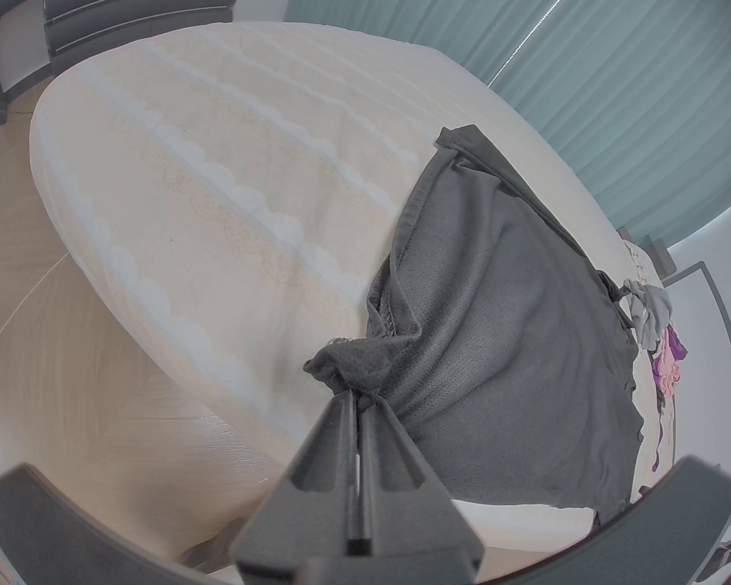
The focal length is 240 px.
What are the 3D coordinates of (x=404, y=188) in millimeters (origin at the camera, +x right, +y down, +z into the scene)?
(33, -86, 186)

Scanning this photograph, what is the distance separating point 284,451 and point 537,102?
1.801 metres

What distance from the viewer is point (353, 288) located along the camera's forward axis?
0.135m

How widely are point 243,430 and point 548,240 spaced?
0.358 m

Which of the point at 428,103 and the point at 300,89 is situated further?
the point at 428,103

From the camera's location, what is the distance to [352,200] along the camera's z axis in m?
0.158

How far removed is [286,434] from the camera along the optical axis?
0.102 metres

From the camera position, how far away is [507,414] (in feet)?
0.462

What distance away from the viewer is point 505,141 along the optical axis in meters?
0.406

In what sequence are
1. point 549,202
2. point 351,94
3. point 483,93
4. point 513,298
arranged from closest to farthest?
point 513,298
point 351,94
point 549,202
point 483,93

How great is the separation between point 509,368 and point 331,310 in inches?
5.26

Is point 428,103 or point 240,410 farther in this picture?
point 428,103

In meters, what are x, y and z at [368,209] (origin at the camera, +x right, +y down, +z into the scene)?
(0.002, -0.058, 0.161)

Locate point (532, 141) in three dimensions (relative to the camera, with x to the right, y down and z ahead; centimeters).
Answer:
(56.6, -49.5, 61.2)

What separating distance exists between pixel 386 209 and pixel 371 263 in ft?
0.164

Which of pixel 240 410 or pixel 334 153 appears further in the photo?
pixel 334 153

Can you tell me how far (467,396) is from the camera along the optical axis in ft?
0.435

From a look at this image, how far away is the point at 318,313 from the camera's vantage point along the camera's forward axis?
12.2 centimetres

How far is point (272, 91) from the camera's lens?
6.71 inches

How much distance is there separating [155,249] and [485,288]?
0.690 feet

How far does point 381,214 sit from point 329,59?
29.9 cm

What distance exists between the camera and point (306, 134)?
164 mm

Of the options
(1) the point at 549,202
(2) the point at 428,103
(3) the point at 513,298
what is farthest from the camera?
(1) the point at 549,202
